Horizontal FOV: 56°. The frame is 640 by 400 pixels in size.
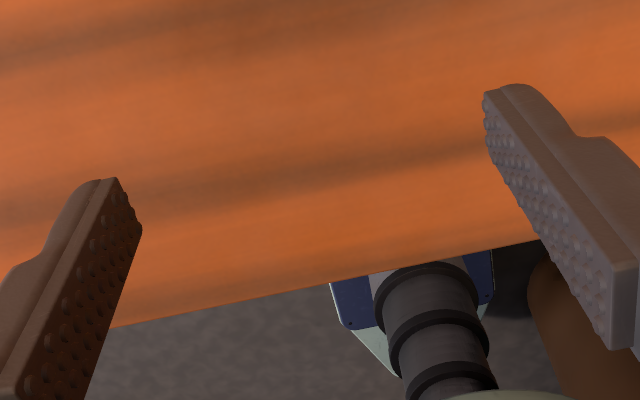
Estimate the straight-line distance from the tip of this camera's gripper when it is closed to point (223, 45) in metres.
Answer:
0.090

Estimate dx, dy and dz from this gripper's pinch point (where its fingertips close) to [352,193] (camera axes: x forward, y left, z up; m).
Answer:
(0.106, -0.017, -0.005)

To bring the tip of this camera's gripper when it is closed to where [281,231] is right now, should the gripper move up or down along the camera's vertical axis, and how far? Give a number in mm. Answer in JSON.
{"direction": "down", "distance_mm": 21}

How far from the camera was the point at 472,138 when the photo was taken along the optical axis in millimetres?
230

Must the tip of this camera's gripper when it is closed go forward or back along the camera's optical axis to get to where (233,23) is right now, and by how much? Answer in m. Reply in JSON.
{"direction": "forward", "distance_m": 0.068}

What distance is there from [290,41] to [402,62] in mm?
40

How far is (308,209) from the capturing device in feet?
0.799

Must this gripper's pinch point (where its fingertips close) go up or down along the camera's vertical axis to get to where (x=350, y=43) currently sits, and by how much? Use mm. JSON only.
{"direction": "up", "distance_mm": 46}

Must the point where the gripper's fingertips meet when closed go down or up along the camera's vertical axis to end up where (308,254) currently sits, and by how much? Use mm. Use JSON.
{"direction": "down", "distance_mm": 31}

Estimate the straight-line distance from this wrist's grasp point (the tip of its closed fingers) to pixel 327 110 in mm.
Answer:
90

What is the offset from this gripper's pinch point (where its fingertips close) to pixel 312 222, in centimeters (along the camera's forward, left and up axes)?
(11.2, -0.1, -1.7)

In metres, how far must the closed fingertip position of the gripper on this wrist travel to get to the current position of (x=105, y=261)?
0.046

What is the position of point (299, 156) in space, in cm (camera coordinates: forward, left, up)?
(23.1, 0.8, 1.7)

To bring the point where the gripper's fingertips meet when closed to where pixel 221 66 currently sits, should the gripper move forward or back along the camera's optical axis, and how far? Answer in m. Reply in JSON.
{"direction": "forward", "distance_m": 0.076}

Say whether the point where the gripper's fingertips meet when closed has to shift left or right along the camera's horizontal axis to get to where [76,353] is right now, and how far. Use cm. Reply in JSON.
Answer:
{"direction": "left", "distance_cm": 3.7}

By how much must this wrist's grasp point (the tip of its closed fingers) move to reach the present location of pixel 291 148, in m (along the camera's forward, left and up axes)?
(0.094, 0.007, 0.012)

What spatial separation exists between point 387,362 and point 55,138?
1229 millimetres

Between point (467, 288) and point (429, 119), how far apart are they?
739 millimetres

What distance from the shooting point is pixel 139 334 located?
1.596m

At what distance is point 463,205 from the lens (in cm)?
24.6
